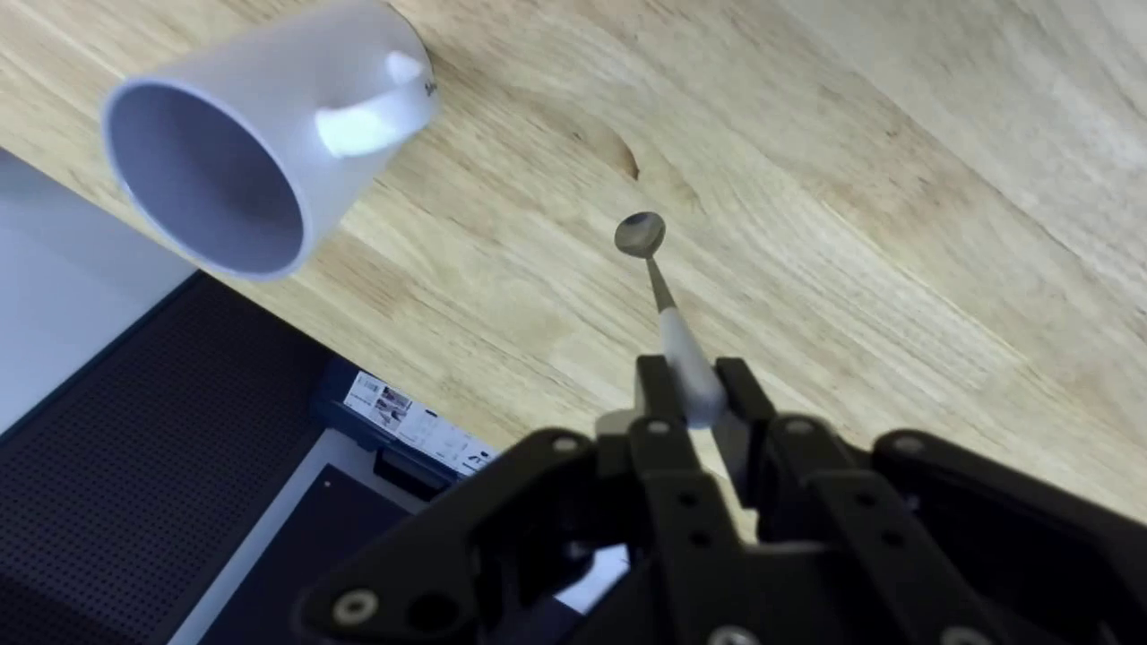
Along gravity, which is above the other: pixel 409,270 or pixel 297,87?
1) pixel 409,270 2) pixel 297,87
2) pixel 297,87
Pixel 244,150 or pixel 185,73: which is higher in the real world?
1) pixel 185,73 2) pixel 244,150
1) pixel 185,73
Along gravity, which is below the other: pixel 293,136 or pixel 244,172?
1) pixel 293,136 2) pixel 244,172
2) pixel 244,172
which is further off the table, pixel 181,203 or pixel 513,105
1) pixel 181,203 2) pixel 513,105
1) pixel 181,203
